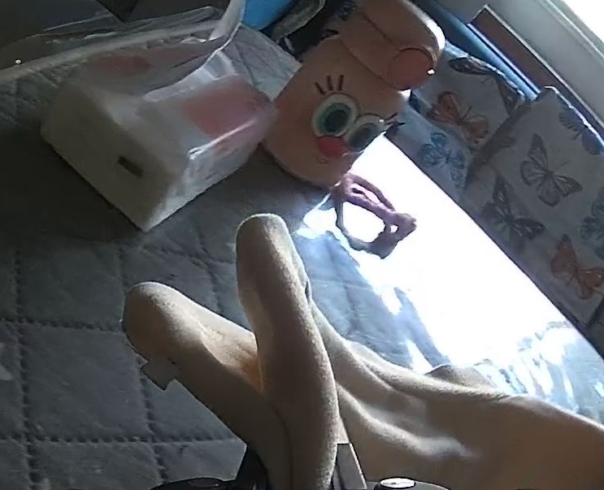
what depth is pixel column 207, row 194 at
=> Close to 0.378 meters.
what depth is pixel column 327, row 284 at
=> Close to 0.394 meters.
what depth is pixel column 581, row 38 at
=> Close to 2.291 meters.
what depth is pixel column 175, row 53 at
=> Close to 0.339 meters.
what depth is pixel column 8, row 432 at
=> Close to 0.196 meters.
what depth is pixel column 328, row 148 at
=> Close to 0.437 meters.
